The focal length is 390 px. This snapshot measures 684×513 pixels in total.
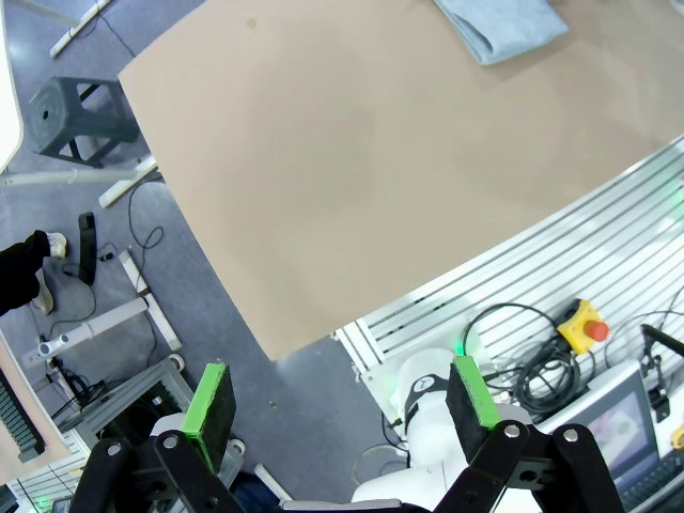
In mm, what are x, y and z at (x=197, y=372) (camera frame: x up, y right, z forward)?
(-507, -671, 1684)

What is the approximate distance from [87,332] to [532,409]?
4.599ft

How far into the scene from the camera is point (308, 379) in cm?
161.8

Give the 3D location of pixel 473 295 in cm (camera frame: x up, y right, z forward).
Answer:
(-5.9, 25.0, 69.9)

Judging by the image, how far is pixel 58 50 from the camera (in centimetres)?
145.9

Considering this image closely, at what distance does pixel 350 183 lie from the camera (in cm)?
55.9

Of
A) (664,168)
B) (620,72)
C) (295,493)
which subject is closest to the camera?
(620,72)

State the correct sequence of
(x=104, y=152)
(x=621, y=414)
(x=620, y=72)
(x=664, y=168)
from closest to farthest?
1. (x=620, y=72)
2. (x=664, y=168)
3. (x=621, y=414)
4. (x=104, y=152)

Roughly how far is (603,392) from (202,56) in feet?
3.212

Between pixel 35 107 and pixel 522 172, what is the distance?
1693 millimetres

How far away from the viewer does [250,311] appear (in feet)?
2.021

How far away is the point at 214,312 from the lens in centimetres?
161.8

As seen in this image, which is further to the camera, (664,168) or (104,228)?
(104,228)

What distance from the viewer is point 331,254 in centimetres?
58.2

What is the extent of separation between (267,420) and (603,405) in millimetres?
1435

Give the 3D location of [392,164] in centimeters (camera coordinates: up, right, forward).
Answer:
(14.4, 7.5, 54.6)

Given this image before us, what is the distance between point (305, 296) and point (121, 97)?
1521 millimetres

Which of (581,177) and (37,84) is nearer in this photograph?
(581,177)

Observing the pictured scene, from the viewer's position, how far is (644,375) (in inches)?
24.97

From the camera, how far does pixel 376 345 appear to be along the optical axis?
29.25 inches

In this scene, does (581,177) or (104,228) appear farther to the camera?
(104,228)

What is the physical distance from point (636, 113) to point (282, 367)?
153.4cm

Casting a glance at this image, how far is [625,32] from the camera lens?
443 mm
